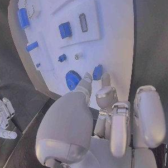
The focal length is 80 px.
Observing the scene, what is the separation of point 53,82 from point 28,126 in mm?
1182

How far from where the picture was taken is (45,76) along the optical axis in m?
0.346

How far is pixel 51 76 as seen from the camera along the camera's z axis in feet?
0.981

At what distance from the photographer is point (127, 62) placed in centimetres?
11.2

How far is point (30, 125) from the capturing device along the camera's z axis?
99.1 cm

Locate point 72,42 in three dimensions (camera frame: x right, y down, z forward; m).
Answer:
(-0.025, -0.068, 0.149)

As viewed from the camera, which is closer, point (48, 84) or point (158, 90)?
point (158, 90)

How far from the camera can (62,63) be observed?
8.52 inches

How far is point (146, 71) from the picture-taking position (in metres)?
0.103

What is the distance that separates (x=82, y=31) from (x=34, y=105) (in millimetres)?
1406

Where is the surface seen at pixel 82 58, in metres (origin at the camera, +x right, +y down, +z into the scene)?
(-0.004, -0.045, 0.165)

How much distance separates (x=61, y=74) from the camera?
24.8 cm

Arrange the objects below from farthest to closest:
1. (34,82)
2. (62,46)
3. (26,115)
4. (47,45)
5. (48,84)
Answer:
(26,115) → (34,82) → (48,84) → (47,45) → (62,46)

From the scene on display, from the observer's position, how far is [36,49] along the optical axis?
0.786 ft

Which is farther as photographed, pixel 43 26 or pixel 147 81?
pixel 43 26

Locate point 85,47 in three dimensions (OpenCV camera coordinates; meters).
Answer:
(0.002, -0.058, 0.145)

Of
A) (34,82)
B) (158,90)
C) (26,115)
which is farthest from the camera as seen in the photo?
(26,115)

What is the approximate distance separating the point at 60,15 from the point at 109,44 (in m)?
0.111

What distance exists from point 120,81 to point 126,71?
2.2cm

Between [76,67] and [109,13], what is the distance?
0.125m

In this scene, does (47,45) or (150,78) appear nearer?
(150,78)

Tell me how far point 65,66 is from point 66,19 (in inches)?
4.25

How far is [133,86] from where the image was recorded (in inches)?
5.14
